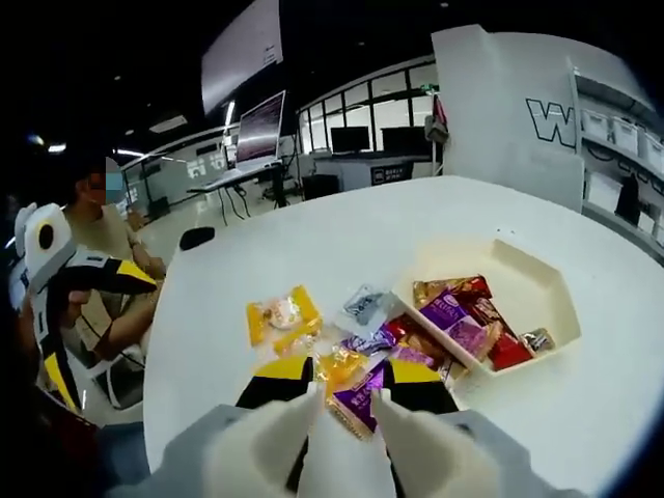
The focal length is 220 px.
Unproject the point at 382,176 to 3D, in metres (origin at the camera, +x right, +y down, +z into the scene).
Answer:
(0.384, -0.842, 2.092)

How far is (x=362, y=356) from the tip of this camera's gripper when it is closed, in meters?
0.034

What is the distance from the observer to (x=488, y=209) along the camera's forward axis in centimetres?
47.7

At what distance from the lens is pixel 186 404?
0.397 ft

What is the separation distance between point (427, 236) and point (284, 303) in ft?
0.873

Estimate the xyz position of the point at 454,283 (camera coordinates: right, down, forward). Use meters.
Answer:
(0.114, 0.025, 0.205)

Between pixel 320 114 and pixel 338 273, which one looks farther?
pixel 320 114

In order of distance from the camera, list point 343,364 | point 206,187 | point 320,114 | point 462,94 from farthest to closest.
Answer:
point 320,114, point 462,94, point 206,187, point 343,364

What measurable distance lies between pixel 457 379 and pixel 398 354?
53mm

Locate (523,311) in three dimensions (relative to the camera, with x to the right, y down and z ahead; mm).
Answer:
(193, 56, 173)

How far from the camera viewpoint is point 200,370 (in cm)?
15.5

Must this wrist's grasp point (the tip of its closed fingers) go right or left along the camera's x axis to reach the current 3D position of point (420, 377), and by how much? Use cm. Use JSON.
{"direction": "right", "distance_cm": 2.3}

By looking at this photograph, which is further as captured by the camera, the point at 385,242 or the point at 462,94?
the point at 462,94

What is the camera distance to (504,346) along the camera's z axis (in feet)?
0.428

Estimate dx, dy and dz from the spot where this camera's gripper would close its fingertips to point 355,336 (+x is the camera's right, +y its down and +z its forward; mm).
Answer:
(-2, 8, 46)

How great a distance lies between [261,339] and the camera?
0.186 metres

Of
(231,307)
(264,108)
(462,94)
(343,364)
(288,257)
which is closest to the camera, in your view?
(343,364)

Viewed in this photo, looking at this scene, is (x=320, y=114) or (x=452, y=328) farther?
(x=320, y=114)

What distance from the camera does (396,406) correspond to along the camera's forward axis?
0.068 meters

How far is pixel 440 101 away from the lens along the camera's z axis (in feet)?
6.119

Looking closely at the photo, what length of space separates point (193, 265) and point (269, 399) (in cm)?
38.9

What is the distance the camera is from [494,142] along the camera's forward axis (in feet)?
5.405

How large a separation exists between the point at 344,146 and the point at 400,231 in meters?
2.603

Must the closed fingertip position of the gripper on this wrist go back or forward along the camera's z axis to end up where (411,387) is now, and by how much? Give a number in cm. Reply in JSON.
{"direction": "back", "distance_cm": 5.0}

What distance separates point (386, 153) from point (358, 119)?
2119 millimetres

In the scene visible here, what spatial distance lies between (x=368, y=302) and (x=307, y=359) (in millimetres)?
123

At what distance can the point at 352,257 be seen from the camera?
31.8cm
